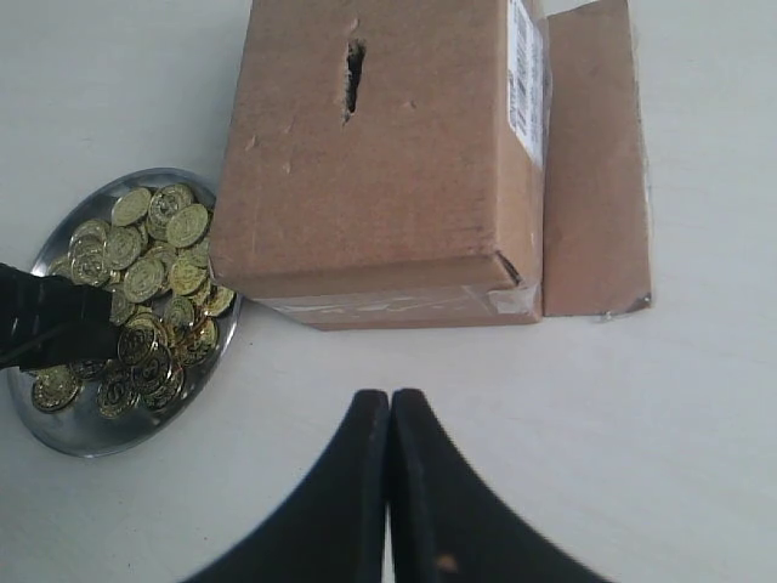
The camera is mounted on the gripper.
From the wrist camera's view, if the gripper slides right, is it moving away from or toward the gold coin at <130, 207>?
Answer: Away from.
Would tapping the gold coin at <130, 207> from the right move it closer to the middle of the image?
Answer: No.
